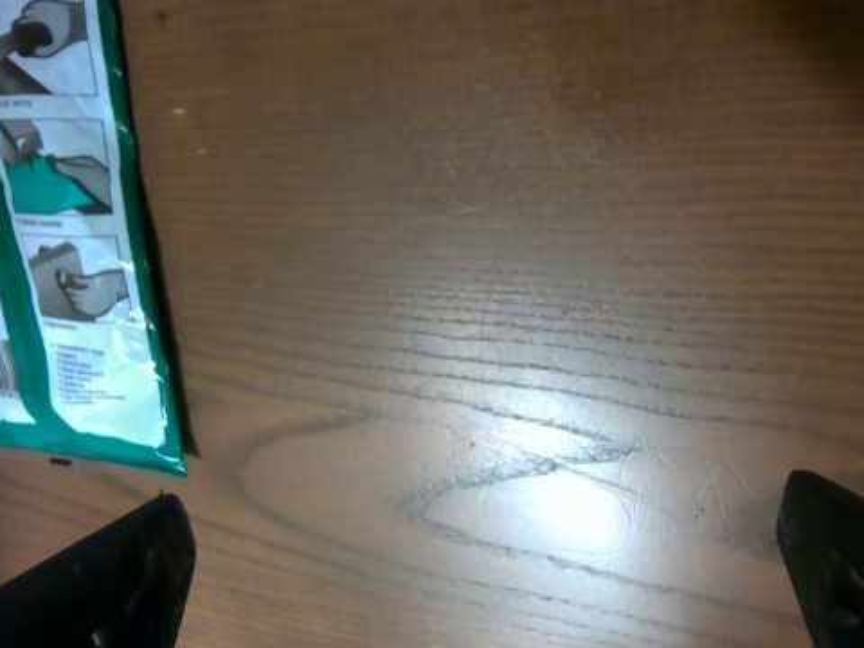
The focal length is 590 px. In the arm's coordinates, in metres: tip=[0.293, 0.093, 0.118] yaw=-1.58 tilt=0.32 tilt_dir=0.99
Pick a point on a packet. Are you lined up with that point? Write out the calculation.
Packet: pixel (17, 141)
Spot straight below the gripper: (565, 328)
Error right in the image ≈ -0.225 m
Error up in the image ≈ 0.068 m
Image right, in the arm's axes = (cos(yaw), sin(yaw)) = (cos(-1.58), sin(-1.58)) = (-0.009, -1.000)
Image up, in the arm's axes = (-sin(yaw), cos(yaw)) = (1.000, -0.009)
Move = error right · image right + error up · image up = -0.225 · (-0.009, -1.000) + 0.068 · (1.000, -0.009) = (0.070, 0.224) m
New position = tip + move = (0.293, 0.093) + (0.070, 0.224) = (0.363, 0.317) m
Length of the move = √(0.070² + 0.224²) = 0.235 m
Lined up (within 0.02 m)? 0.235 ≥ 0.02, so no
